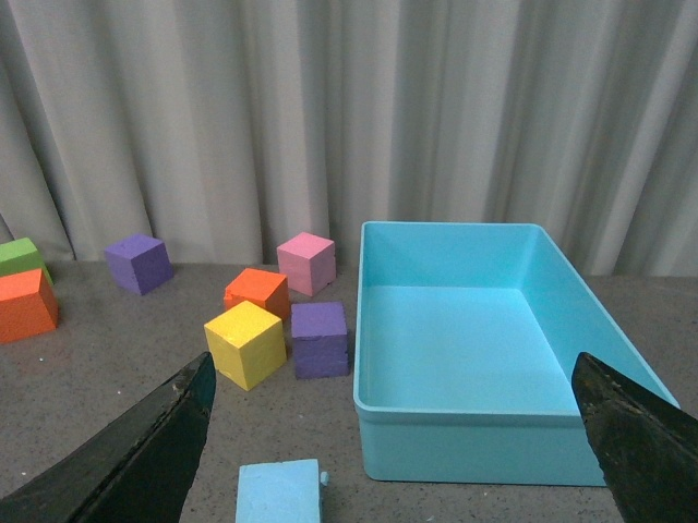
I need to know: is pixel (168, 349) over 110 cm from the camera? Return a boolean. false
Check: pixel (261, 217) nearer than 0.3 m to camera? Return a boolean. false
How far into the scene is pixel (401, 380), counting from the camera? 47.1 cm
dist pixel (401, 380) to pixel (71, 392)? 35.5 cm
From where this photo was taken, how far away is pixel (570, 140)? 58.6 cm
